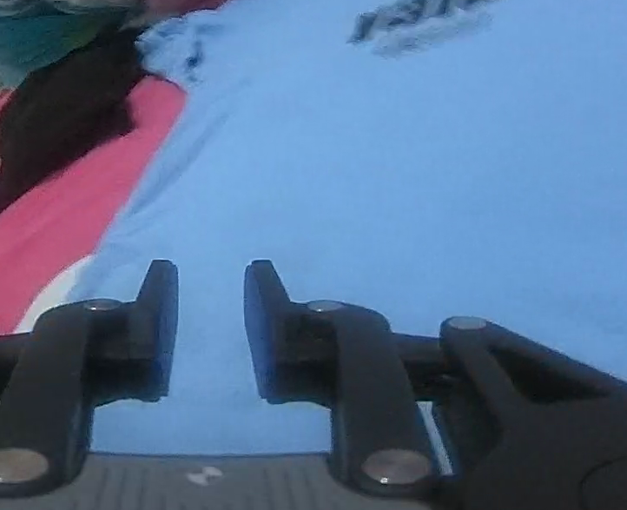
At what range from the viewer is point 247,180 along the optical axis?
39.8 cm

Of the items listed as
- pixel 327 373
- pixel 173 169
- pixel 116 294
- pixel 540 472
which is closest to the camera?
pixel 540 472

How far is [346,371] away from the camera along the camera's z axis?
8.4 centimetres

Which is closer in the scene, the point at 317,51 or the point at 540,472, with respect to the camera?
the point at 540,472

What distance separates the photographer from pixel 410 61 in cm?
38.3

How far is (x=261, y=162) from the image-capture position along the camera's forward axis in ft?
1.320

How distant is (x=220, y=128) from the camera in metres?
0.473

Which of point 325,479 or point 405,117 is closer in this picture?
point 325,479

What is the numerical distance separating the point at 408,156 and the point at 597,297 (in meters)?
0.141

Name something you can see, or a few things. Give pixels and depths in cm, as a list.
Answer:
- blue T-shirt (541, 156): 26.5 cm

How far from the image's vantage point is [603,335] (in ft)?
0.644

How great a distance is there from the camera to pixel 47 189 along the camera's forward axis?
58.6 cm

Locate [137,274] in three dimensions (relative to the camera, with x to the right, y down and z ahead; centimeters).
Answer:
(-10.8, 1.3, 39.1)

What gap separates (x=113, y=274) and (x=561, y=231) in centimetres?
28.1

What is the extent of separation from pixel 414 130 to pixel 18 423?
0.295m

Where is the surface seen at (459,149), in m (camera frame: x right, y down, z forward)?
(0.071, -0.049, 0.303)

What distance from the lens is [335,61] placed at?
0.439m
